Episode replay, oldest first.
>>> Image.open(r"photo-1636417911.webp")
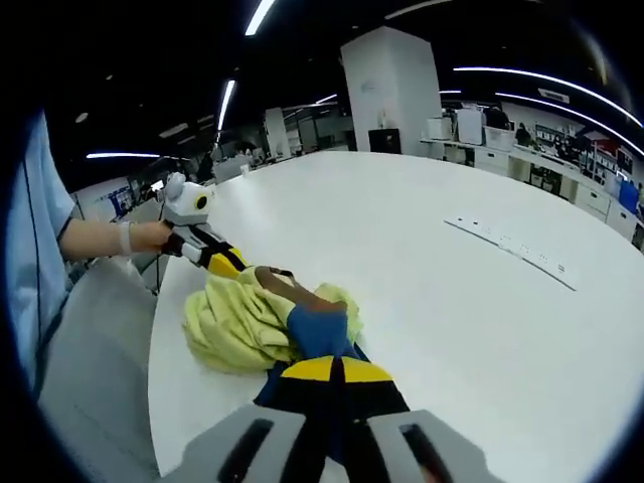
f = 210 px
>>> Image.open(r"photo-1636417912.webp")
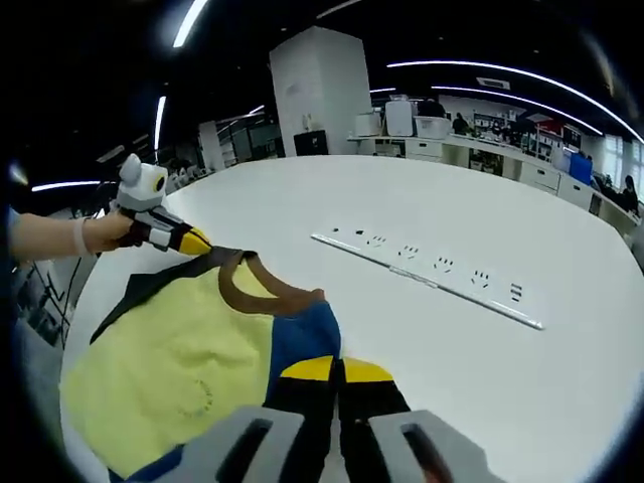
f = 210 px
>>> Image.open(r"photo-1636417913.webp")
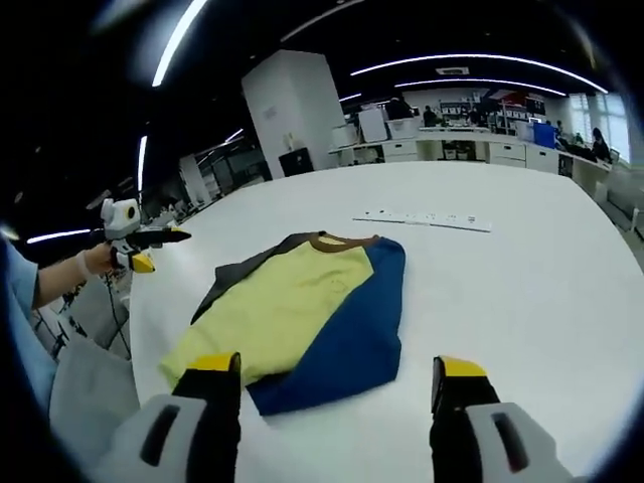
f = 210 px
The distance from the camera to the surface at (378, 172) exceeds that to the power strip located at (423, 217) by 389 millimetres.
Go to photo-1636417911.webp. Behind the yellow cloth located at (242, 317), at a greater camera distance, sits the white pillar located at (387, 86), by 1804 millimetres.
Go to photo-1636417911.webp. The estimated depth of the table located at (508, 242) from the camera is 281 millimetres.
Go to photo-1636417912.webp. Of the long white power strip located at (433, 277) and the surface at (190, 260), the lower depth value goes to the long white power strip located at (433, 277).
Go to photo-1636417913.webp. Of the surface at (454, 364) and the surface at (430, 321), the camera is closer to the surface at (454, 364).
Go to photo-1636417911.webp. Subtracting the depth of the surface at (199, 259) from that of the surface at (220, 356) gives -83 millimetres.
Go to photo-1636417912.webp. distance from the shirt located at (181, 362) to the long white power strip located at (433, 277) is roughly 241 millimetres
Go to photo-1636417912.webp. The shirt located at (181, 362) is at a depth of 126 millimetres.
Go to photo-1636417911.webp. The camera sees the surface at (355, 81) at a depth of 2335 millimetres.
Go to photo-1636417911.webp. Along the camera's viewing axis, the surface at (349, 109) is 2979 millimetres out.
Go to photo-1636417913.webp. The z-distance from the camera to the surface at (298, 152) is 2395 millimetres.
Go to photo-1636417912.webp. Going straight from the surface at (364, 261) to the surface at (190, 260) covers 254 millimetres.
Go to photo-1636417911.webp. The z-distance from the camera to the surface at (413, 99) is 2052 millimetres.
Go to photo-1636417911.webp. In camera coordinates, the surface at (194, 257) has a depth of 252 millimetres.
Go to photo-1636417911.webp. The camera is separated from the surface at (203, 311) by 180 millimetres.
